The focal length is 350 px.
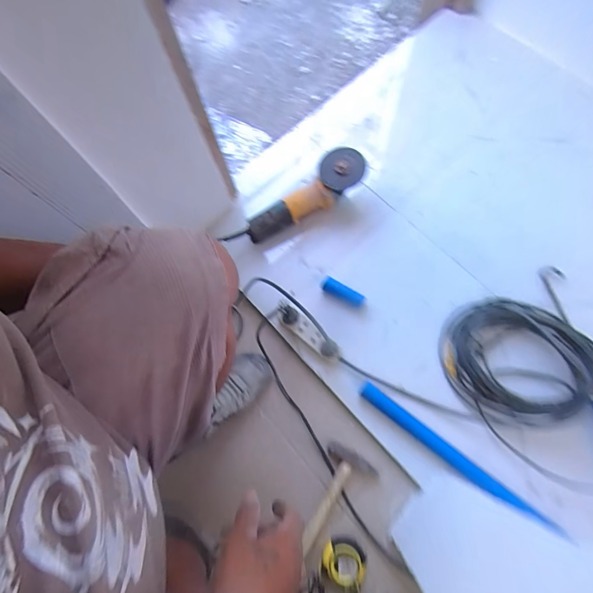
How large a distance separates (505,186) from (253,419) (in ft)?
2.51

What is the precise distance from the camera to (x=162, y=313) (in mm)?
296

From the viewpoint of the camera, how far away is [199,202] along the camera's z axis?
29.80 inches

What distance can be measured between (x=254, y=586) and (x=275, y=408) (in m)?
0.42

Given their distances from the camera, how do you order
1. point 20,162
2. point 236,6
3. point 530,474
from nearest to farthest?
point 20,162 < point 530,474 < point 236,6

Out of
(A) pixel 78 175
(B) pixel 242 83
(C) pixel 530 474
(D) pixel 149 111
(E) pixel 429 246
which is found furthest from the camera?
(B) pixel 242 83

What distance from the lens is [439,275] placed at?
0.73 metres

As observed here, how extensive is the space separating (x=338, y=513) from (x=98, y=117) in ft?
2.64

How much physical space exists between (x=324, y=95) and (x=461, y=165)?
48.3 centimetres

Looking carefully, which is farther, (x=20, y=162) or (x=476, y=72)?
(x=476, y=72)

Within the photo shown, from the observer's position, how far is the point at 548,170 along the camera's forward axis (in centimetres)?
81.7

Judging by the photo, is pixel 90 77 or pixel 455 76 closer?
pixel 90 77

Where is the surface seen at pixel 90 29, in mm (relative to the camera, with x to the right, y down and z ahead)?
(-268, -347, 455)

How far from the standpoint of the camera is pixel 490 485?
595 millimetres

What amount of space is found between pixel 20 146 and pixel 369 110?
0.87m

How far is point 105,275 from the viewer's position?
300 mm

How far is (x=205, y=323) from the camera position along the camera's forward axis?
31.3 cm

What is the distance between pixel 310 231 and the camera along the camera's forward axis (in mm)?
798

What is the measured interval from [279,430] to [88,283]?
0.51 metres

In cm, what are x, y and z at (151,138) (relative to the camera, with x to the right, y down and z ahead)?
(-25.0, -27.3, 60.4)

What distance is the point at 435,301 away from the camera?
0.72 metres

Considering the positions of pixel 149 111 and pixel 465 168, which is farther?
pixel 465 168

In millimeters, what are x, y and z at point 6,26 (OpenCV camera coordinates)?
(-394, -368, 477)
